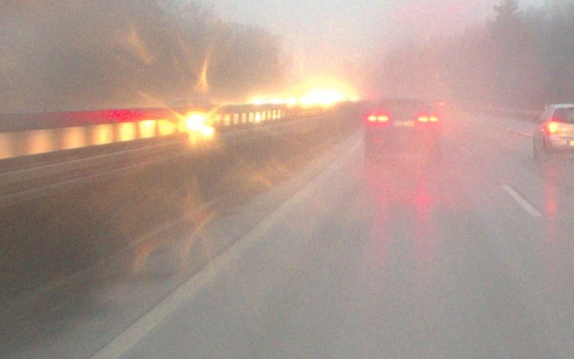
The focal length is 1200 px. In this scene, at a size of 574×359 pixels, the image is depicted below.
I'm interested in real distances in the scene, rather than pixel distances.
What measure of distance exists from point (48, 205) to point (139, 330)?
3.96 m

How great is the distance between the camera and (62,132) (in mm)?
14289

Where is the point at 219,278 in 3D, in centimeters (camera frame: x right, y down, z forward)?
(-58, 81, 1075)

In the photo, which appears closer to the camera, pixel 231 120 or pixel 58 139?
pixel 58 139

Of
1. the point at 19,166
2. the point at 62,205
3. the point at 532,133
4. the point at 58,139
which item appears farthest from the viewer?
the point at 532,133

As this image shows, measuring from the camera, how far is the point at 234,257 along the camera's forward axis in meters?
11.9

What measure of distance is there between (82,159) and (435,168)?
43.6ft

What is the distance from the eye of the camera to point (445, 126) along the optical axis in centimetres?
2696

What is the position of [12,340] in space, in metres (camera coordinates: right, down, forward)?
(-1.75, 0.98, 8.19)

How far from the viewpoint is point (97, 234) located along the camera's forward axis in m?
10.8

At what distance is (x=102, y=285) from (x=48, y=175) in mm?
1986

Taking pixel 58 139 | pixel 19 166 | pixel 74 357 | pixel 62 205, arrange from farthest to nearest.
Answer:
1. pixel 58 139
2. pixel 19 166
3. pixel 62 205
4. pixel 74 357

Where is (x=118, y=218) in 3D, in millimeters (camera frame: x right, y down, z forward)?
(-1576, 345, 11751)

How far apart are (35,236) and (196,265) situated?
190 centimetres

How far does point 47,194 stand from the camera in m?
11.8

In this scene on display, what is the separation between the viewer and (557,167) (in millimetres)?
28965

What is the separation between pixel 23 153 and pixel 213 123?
11.7 metres

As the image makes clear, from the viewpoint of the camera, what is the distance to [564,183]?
29.0 meters

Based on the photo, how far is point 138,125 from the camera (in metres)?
18.3

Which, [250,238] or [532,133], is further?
[532,133]

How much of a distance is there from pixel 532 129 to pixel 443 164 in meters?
3.28

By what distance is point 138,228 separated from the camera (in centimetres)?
1182
